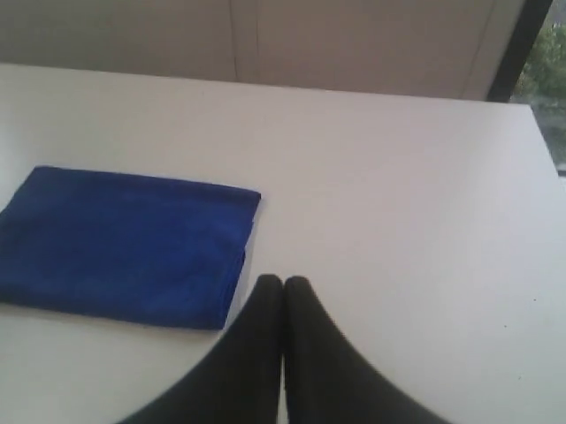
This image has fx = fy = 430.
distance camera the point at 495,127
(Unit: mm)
627
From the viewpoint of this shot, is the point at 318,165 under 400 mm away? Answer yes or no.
No
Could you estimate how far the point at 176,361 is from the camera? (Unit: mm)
400
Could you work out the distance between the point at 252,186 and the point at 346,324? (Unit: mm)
211
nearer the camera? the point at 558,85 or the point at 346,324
point at 346,324
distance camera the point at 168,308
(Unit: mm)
420
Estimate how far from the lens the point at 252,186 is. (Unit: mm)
550
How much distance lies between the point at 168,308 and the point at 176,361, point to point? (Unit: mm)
49
